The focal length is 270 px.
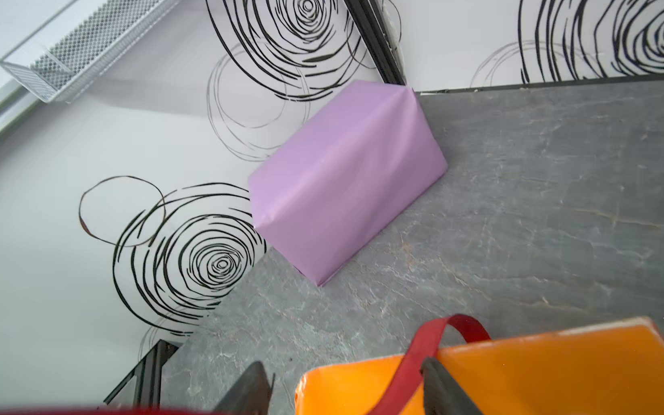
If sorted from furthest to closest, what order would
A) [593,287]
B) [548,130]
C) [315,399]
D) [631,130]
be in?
[548,130] > [631,130] > [593,287] > [315,399]

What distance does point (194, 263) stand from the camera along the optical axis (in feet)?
1.82

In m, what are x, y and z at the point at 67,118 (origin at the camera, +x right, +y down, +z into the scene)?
(-0.388, -0.121, 0.419)

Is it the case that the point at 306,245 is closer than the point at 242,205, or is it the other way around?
the point at 306,245

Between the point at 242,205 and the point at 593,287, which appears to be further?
the point at 242,205

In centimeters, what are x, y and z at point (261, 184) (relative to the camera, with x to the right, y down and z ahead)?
(-9.7, -3.0, 38.5)

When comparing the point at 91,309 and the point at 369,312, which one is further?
the point at 91,309

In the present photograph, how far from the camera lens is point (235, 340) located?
420 millimetres

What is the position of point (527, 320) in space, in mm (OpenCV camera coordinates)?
(162, 87, 212)

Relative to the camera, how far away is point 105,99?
0.43 meters

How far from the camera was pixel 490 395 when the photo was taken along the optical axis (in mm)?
115

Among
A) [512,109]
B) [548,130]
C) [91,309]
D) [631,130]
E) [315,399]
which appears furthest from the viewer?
[91,309]

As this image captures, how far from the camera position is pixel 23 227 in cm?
42.7

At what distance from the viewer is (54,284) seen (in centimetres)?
46.1

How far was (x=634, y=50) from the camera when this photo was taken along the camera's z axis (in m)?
0.31

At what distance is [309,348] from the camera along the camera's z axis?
0.33 metres

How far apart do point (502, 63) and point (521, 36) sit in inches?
1.80

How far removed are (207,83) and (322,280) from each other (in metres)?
0.38

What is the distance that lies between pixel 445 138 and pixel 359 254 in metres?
0.22

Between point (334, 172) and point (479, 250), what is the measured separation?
17.6cm

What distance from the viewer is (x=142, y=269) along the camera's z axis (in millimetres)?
514

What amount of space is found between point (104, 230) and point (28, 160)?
13.0 cm

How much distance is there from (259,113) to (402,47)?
335 millimetres
